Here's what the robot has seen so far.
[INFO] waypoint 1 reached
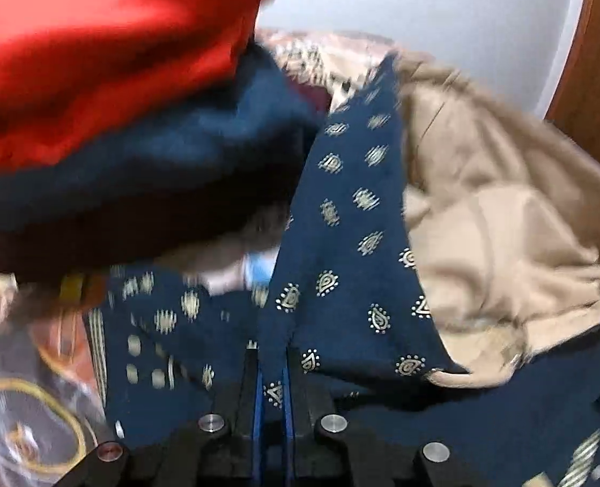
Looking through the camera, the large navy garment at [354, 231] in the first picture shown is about 12 centimetres away.
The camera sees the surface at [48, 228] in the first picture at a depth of 16 centimetres.
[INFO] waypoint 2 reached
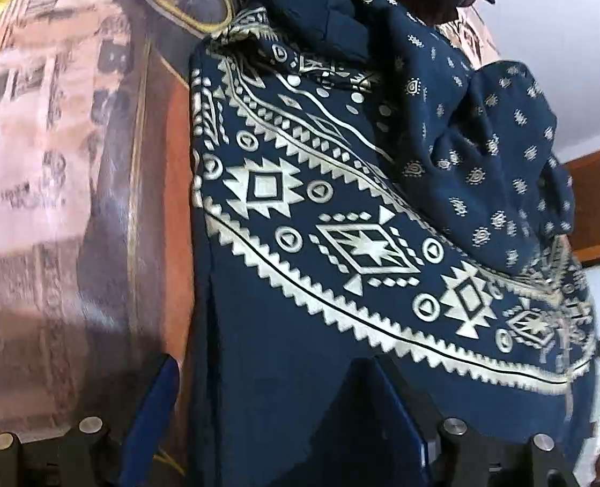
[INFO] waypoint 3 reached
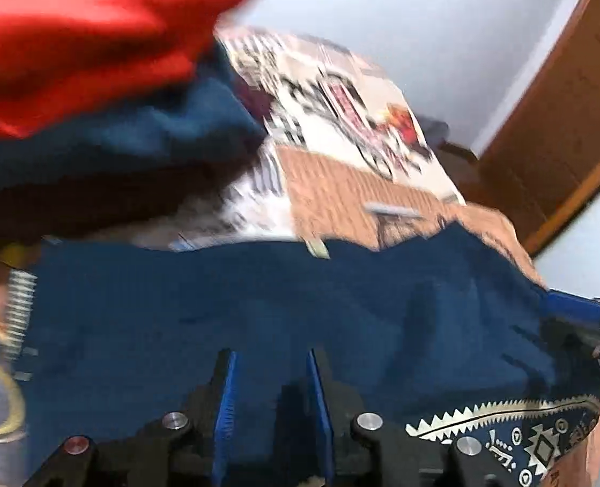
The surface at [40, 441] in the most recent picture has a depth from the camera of 10 centimetres.
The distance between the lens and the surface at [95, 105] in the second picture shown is 10 centimetres.
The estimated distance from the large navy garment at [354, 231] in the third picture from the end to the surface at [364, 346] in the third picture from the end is 4 centimetres.
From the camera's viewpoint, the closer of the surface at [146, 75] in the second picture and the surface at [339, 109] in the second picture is the surface at [146, 75] in the second picture.
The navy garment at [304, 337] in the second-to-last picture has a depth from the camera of 12 centimetres.
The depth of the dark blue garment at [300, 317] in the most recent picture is 18 centimetres.
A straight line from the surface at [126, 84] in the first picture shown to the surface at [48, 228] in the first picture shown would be 11 centimetres long.
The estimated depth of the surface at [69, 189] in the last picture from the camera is 17 centimetres.
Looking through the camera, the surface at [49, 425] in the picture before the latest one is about 8 centimetres away.
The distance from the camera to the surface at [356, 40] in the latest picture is 126 centimetres.
